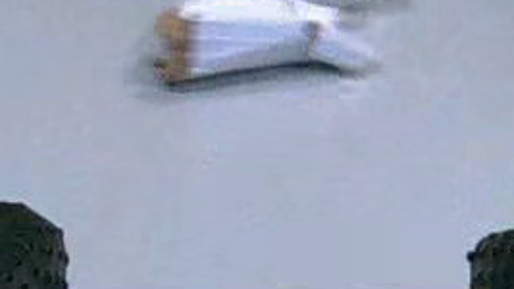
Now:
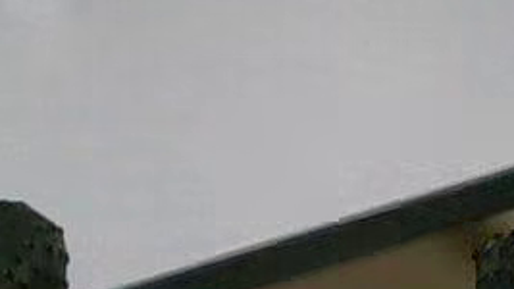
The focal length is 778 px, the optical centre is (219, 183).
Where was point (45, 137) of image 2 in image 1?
[433, 182]
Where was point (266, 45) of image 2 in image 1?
out of view
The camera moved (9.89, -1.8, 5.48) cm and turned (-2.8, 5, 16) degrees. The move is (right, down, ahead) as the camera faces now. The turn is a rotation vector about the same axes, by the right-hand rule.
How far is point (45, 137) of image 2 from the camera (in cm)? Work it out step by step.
Same point in image 1: (433, 182)
Lens distortion: small
Corrected for the turn = (433, 182) rotated by (2.8, -5, -16) degrees = (349, 96)
Parallax in x = 349 - 45 = 304 px
Pixels from centre = 349 - 219 = 130 px
Depth = (focal length * move right - pixels from centre * move ahead) / parallax = (778 * 9.89 - 130 * 5.48) / 304 = (7694.42 - 712.4) / 304 = 6982.02 / 304 = 23.0 cm
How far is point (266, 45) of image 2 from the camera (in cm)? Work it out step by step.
Same point in image 1: out of view, so can't triangulate
Estimated depth: about 24.1 cm
